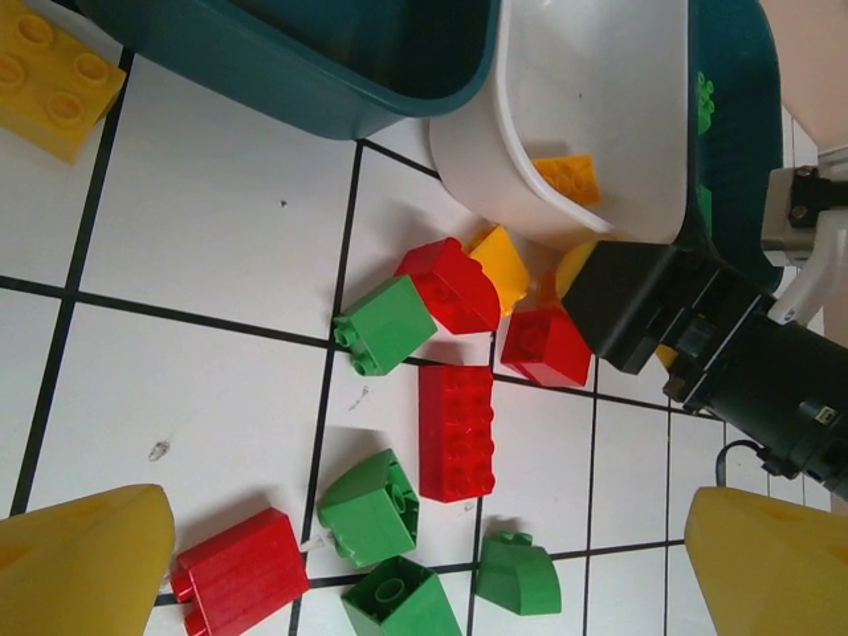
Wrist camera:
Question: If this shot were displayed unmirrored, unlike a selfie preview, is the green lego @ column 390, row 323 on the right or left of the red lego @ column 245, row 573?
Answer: right

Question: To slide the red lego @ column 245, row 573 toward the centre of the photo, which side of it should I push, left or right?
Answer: left

